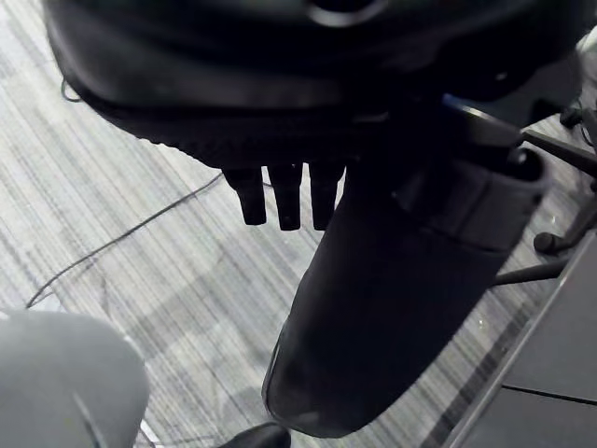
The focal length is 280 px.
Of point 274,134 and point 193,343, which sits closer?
point 274,134

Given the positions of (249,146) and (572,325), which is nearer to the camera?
(249,146)

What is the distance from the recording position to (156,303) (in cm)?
55.3

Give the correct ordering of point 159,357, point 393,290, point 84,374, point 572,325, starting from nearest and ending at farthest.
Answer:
1. point 393,290
2. point 84,374
3. point 572,325
4. point 159,357

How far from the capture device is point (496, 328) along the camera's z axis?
69.9 centimetres

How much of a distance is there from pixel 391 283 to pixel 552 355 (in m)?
0.45

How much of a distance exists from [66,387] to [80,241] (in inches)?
20.92

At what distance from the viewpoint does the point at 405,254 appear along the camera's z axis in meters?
0.05

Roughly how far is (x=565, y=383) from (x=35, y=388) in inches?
18.41

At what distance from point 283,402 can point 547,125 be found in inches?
52.98

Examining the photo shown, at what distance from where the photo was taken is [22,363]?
124 millimetres

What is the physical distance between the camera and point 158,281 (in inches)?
22.15

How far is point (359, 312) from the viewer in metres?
0.06

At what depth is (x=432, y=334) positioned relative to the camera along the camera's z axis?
0.202ft

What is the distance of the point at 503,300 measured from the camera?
72.3cm

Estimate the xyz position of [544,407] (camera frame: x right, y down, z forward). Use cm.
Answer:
(26.0, 19.0, 31.3)

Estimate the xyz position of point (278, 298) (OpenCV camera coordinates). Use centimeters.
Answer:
(-7.0, 13.3, 61.1)

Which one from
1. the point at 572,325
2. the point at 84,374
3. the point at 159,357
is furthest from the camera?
the point at 159,357

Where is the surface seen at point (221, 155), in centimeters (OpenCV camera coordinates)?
(-2.3, -2.1, 7.3)

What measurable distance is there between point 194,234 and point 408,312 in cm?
60.4

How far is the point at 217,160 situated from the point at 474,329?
778mm

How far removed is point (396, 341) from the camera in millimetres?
65

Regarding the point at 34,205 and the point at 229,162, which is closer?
the point at 229,162
